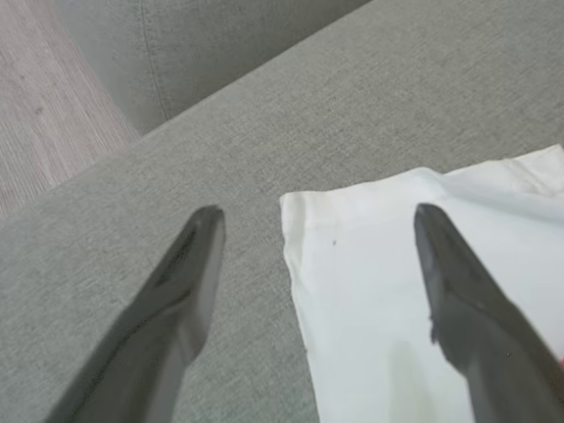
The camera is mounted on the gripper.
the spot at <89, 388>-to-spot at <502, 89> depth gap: 14.9cm
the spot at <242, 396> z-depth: 18.0cm
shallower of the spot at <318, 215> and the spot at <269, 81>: the spot at <318, 215>
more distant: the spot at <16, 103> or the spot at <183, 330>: the spot at <16, 103>
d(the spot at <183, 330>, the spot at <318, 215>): 12.8cm
